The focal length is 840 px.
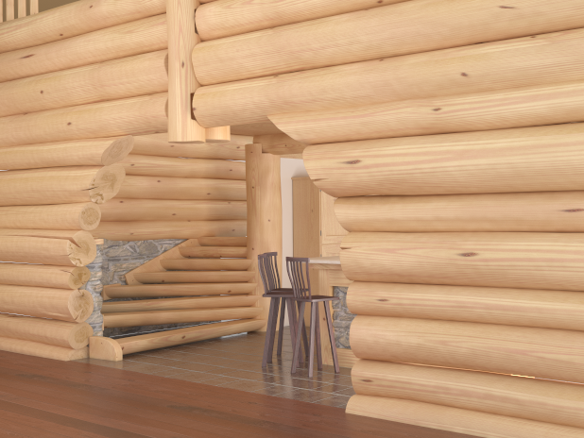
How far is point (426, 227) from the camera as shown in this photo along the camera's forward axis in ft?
23.6

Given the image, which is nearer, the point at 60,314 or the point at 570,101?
the point at 570,101

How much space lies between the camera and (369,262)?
7.41 metres

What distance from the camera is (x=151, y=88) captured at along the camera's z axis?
378 inches

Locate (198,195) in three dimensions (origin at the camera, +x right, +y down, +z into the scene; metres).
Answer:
(-1.52, -0.38, 13.82)

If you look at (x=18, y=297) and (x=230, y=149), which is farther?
(x=230, y=149)

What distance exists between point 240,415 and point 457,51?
3.69 meters

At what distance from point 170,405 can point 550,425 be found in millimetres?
3533

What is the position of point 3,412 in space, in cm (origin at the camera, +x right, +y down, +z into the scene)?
(-265, 178, 785)

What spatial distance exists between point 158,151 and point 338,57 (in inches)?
234

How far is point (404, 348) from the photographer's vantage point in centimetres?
717

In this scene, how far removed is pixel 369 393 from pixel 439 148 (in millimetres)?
2299

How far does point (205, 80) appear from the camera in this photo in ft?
29.6

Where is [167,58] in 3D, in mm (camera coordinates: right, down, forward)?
(-1368, -1767, 9338)

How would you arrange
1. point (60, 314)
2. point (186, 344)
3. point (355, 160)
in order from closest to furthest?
1. point (355, 160)
2. point (60, 314)
3. point (186, 344)

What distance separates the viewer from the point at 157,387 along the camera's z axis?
347 inches

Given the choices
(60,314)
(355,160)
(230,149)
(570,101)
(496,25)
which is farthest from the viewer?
(230,149)

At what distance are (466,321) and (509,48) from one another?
2247mm

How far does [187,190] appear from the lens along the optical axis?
13.6 m

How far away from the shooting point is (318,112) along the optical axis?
7.93m

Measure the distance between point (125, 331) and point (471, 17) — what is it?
7995mm

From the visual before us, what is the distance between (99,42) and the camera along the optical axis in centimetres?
1021

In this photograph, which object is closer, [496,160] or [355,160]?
[496,160]
